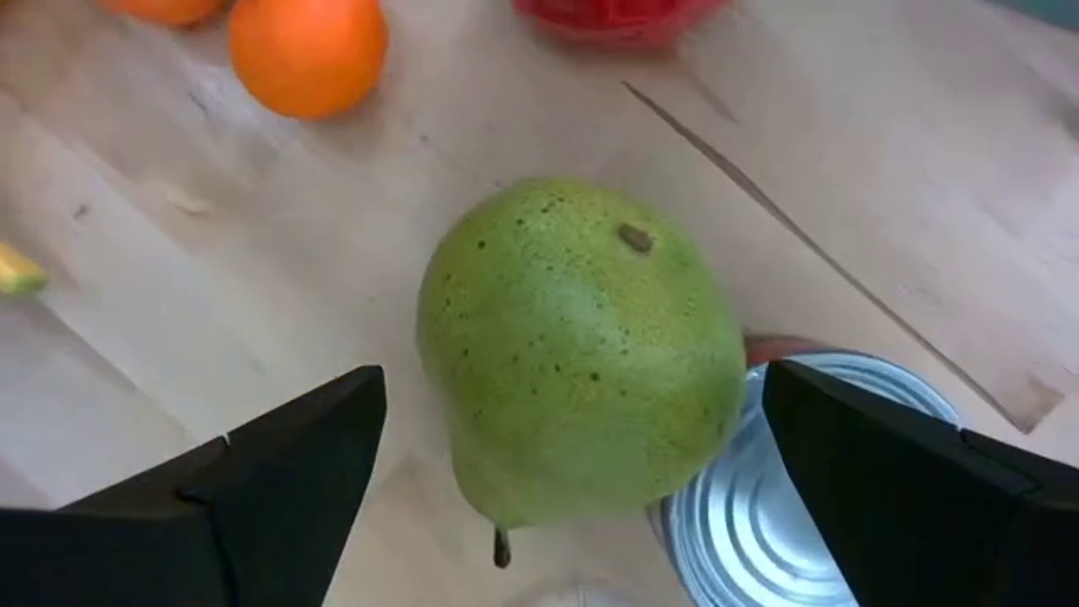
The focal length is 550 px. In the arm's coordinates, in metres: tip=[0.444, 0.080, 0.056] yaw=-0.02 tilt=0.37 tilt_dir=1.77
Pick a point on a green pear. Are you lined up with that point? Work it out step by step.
Green pear: pixel (574, 356)
Going straight down, the gripper lands at: (589, 395)
Gap right in the image ≈ -0.003 m
Gap up in the image ≈ 0.008 m
Image right, in the arm's axes = (cos(yaw), sin(yaw)) = (cos(-0.02), sin(-0.02)) = (1.000, -0.020)
Image up, in the arm's axes = (-sin(yaw), cos(yaw)) = (0.020, 1.000)
Move = gap right × image right + gap up × image up = -0.003 × (1.000, -0.020) + 0.008 × (0.020, 1.000) = (-0.003, 0.008) m
Target = tip + move = (0.444, 0.080) + (-0.003, 0.008) = (0.441, 0.088) m
Distance to move = √((-0.003)² + 0.008²) = 0.009 m
Lined up (within 0.02 m)? 0.009 < 0.02, so yes
